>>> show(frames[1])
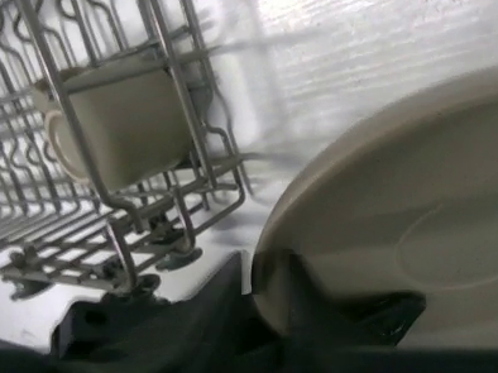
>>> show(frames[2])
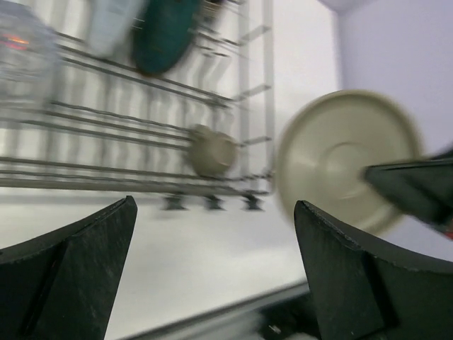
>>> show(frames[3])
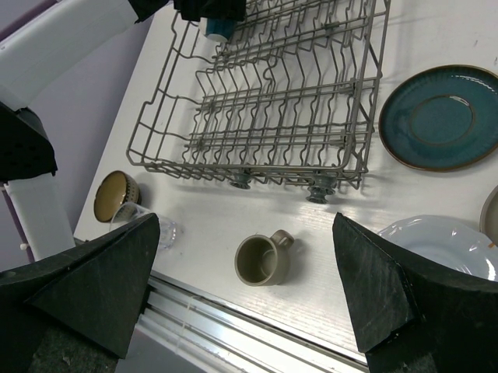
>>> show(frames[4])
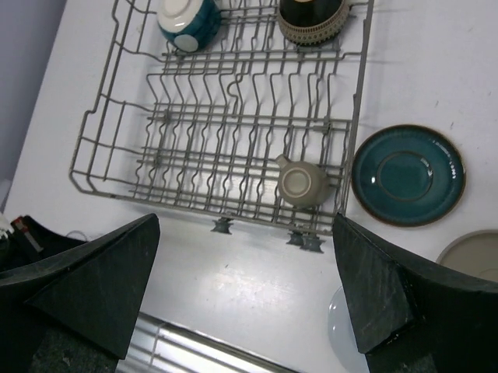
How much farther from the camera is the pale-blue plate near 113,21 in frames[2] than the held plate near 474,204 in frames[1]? 6.0 inches
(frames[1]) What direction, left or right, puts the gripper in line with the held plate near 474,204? right
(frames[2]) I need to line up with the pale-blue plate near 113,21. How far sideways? 4.7 inches left
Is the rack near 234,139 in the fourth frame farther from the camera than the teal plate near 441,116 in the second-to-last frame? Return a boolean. true
